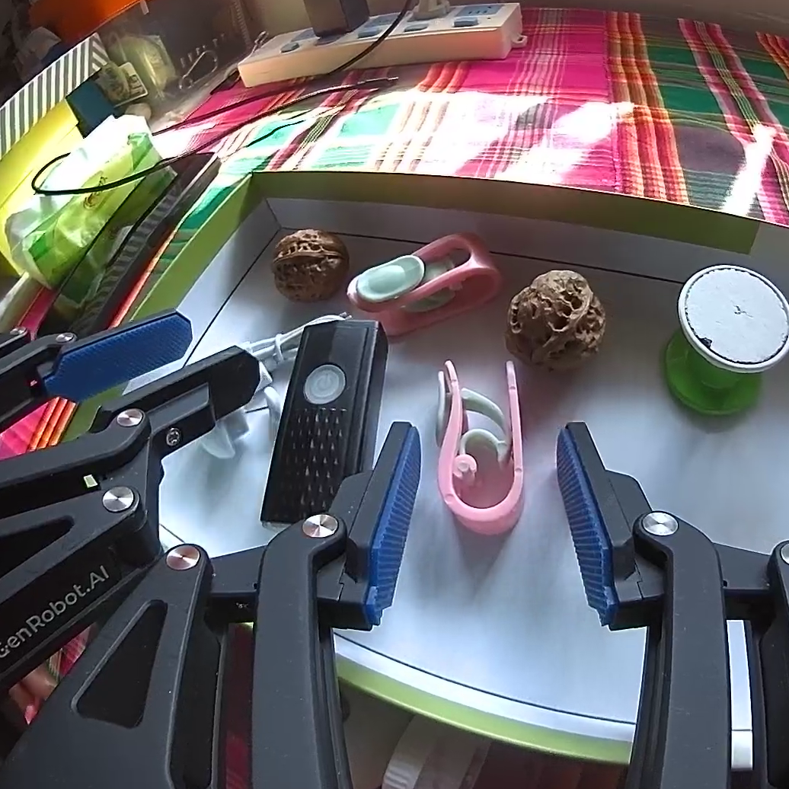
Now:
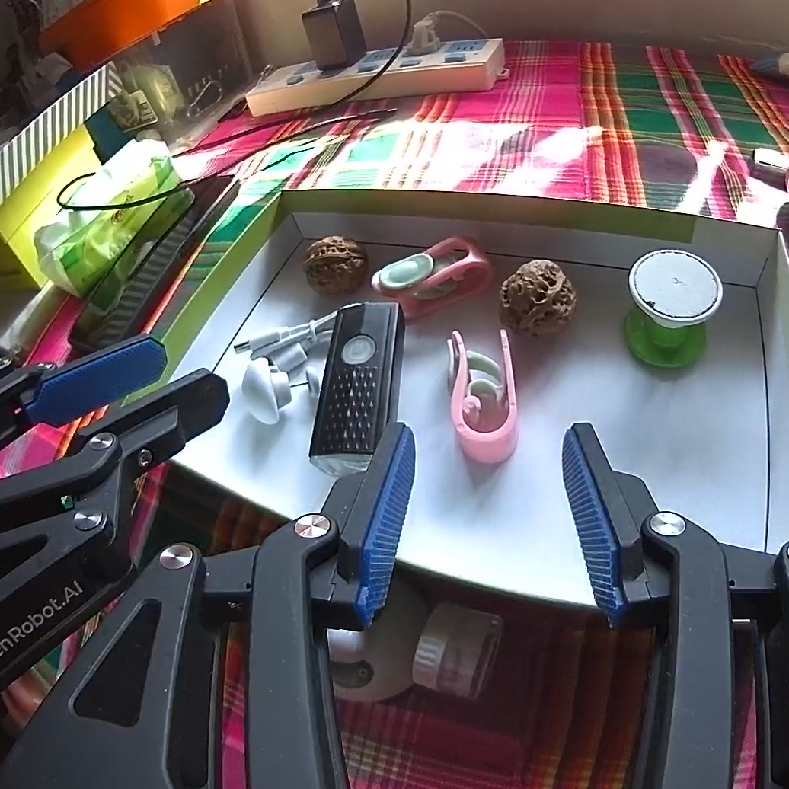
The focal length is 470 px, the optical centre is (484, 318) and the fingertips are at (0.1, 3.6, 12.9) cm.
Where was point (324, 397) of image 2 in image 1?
[280, 442]
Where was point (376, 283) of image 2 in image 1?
[353, 293]
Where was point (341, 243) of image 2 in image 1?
[315, 238]
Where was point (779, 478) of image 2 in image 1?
out of view
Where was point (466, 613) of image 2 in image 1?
[448, 738]
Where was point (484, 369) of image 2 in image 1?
[485, 413]
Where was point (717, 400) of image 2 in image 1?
[771, 457]
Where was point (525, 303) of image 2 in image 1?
[540, 330]
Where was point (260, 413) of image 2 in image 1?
[213, 447]
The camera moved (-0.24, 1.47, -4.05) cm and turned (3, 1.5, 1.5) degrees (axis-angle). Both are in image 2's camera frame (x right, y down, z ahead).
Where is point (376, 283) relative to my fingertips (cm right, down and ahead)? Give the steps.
Match in image 1: (353, 293)
Lens distortion: small
Without the rotation = (353, 293) rotated by (-3, -1.5, -1.5) degrees = (340, 321)
Disparity in y = 321 - 283 = 38 px
Pixels from centre = 321 - 318 = 3 px
Depth = (focal length × move down - pixels from centre × move ahead) / disparity = (470 × 1.47 - 3 × (-4.05)) / 38 = (690.9 - (-12.15)) / 38 = 703.05 / 38 = 18.5 cm
Right of the camera = (x - centre x) × depth / focal length = (376 - 484) × 18.5 / 470 = -4.3 cm
Down from the camera = (y - centre y) × depth / focal length = (283 - 318) × 18.5 / 470 = -1.4 cm
From the fingertips = (right, down, depth) - fingertips = (-4.3, -1.4, 18.5) - (0.1, 3.6, 12.9) = (-4.4, -5.0, 5.6) cm
Between the fingers? no
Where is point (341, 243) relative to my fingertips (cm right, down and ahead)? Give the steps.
Match in image 1: (315, 238)
Lens distortion: small
Without the rotation = (315, 238) rotated by (-3, -1.5, -1.5) degrees = (301, 267)
Disparity in x = 301 - 341 = -40 px
Pixels from centre = 301 - 484 = -183 px
Depth = (focal length × move right - pixels from centre × move ahead) / disparity = (470 × (-0.24) - (-183) × (-4.05)) / (-40) = (-112.8 - 741.15) / (-40) = -853.95 / (-40) = 21.3 cm
Right of the camera ≈ -6.8 cm
Down from the camera ≈ -3.6 cm
From the fingertips = (right, down, depth) - fingertips = (-6.8, -3.6, 21.3) - (0.1, 3.6, 12.9) = (-6.9, -7.2, 8.4) cm
Between the fingers? no
